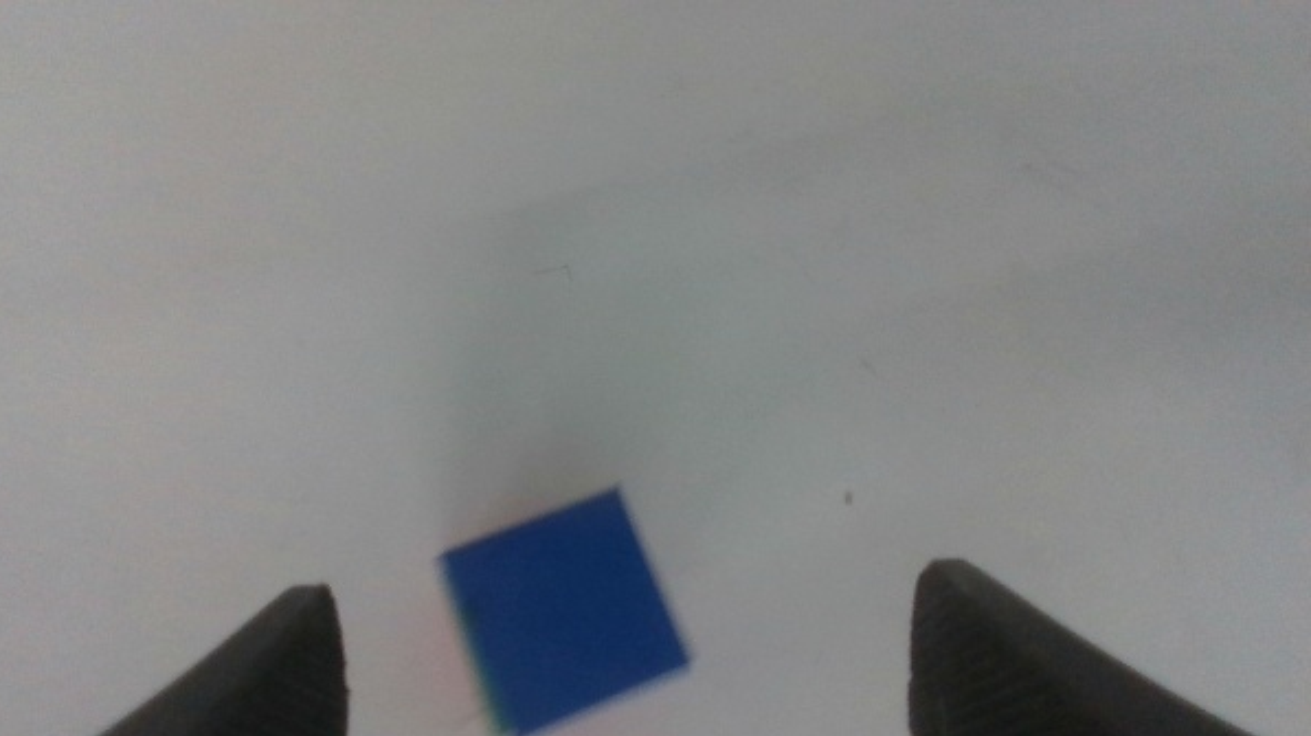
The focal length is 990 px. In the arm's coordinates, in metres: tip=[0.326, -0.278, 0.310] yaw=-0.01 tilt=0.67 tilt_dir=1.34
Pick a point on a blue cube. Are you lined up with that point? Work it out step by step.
Blue cube: at (563, 609)
Where the gripper would land if lowered straight down: (534, 678)
Gap right in the image ≈ 0.008 m
Gap up in the image ≈ 0.018 m
Image right, in the arm's axes = (cos(yaw), sin(yaw)) = (cos(-0.01), sin(-0.01)) = (1.000, -0.010)
Image up, in the arm's axes = (-sin(yaw), cos(yaw)) = (0.010, 1.000)
Move = gap right * image right + gap up * image up = 0.008 * (1.000, -0.010) + 0.018 * (0.010, 1.000) = (0.008, 0.018) m
New position = tip + move = (0.326, -0.278) + (0.008, 0.018) = (0.334, -0.260) m
Distance to move = sqrt(0.008^2 + 0.018^2) = 0.01970 m
Lined up (within 0.02 m)? 0.01970 < 0.02, so yes
